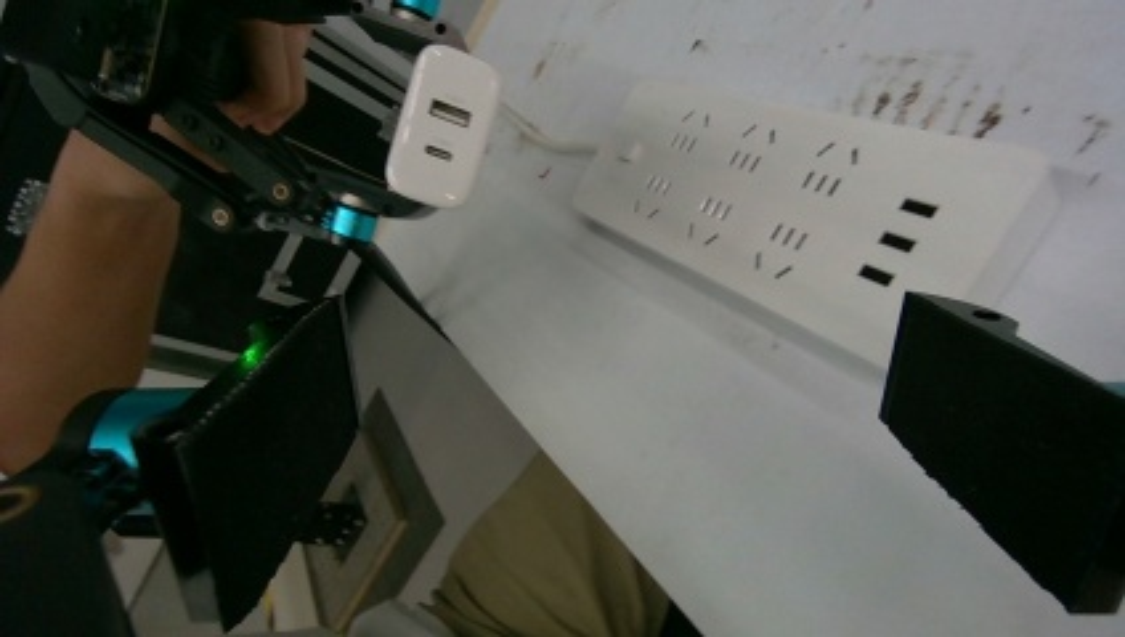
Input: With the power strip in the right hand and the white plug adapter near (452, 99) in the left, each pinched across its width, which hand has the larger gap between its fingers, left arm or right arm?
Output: right arm
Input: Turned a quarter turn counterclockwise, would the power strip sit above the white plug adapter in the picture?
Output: yes
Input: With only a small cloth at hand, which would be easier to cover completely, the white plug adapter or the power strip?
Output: the white plug adapter
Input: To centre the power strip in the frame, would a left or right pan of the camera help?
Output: right
